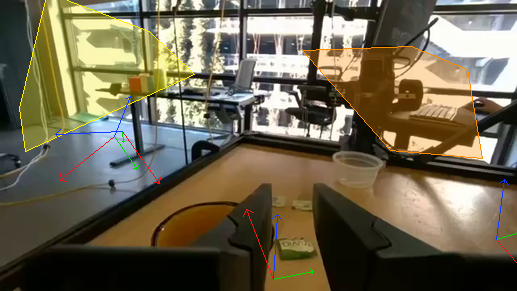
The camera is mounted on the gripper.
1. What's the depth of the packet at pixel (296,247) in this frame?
roughly 0.365 m
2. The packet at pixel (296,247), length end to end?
roughly 0.050 m
